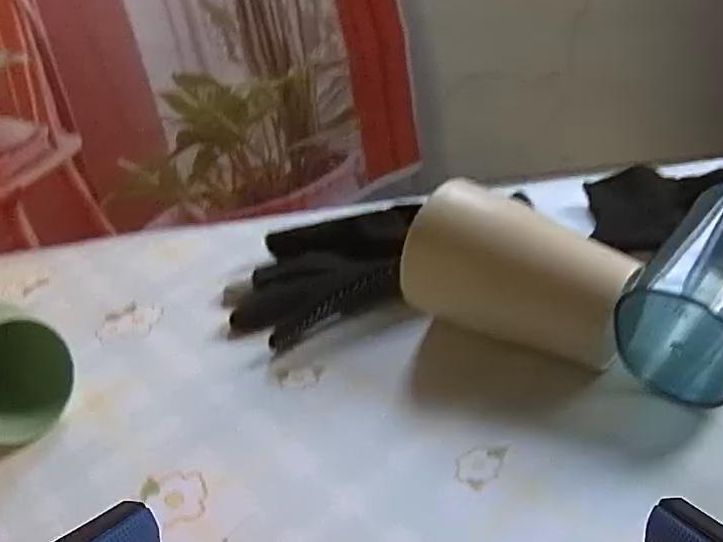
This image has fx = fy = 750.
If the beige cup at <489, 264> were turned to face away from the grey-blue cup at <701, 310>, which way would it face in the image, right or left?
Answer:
Left.
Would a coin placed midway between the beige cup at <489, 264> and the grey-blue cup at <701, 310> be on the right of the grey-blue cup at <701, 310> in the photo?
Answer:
No.
